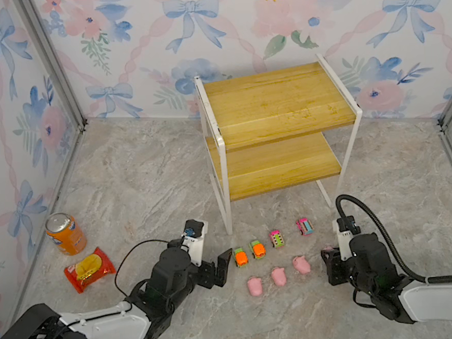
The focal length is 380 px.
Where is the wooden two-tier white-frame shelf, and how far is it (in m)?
(264, 132), 0.748 m
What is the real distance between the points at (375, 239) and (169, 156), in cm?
64.1
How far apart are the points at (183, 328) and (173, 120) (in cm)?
63.5
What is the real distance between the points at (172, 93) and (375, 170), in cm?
65.2
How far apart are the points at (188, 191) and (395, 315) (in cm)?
60.0
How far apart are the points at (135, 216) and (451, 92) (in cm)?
100.3
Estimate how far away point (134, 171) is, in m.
1.106
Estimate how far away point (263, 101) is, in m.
0.801
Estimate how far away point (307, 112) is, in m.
0.782
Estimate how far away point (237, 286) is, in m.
0.892
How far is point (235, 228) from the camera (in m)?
0.989
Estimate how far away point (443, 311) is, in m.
0.582
